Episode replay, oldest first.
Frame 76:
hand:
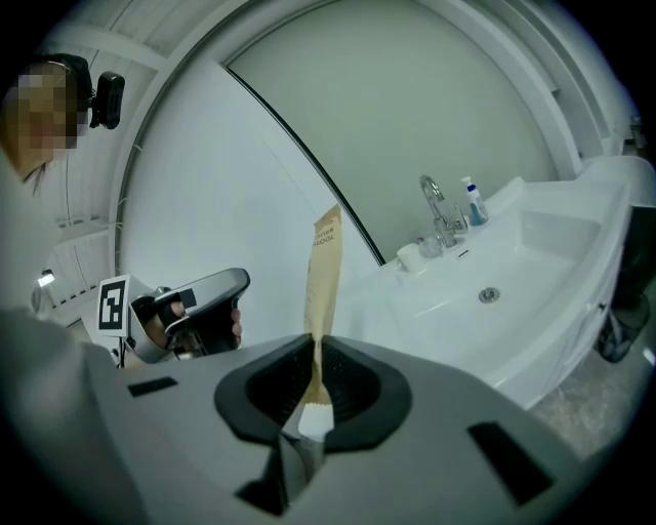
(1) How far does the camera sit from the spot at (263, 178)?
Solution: 56.5 centimetres.
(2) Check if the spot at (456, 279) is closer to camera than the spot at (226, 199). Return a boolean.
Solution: True
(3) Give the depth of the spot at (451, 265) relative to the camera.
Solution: About 36.9 centimetres.
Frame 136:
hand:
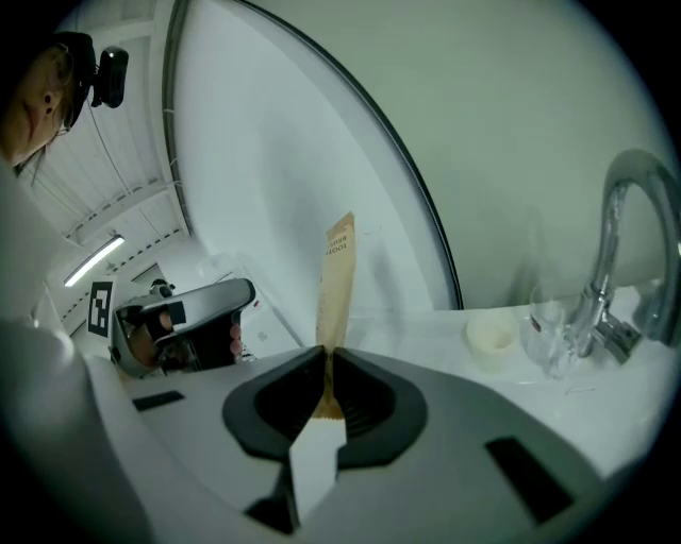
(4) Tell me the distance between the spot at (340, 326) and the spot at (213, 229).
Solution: Around 147.9 centimetres.
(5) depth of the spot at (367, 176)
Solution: 23.8 centimetres or so.
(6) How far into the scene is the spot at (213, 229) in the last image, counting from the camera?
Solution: Roughly 110.2 centimetres from the viewpoint.
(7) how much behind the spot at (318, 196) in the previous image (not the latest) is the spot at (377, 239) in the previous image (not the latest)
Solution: 14.3 centimetres behind.
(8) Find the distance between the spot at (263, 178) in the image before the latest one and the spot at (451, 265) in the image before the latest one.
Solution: Roughly 72.7 centimetres in a straight line.
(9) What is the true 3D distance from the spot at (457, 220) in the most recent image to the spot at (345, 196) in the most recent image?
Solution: That's roughly 25.1 centimetres.
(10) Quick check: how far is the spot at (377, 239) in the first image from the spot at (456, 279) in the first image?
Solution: My estimate is 41.0 centimetres.
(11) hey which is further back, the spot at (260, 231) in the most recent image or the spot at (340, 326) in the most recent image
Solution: The spot at (260, 231) in the most recent image, by depth.
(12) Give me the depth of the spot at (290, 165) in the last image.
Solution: The depth is 32.7 centimetres.
